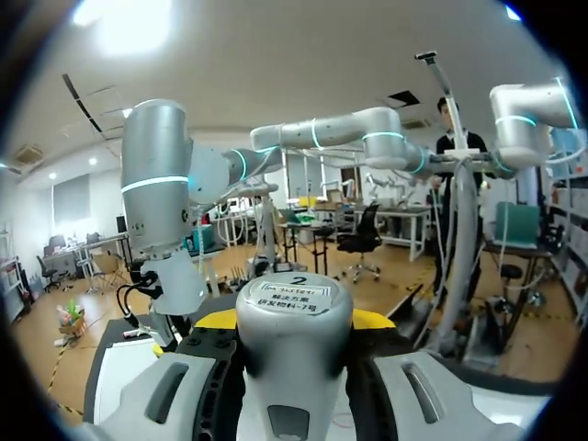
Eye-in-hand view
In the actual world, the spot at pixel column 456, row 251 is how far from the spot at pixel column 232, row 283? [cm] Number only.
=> 222
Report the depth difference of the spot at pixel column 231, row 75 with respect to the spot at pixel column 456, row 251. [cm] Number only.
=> 103
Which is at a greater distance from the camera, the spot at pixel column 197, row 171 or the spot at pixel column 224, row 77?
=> spot at pixel column 224, row 77
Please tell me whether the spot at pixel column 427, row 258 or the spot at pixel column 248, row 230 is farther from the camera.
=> spot at pixel column 248, row 230
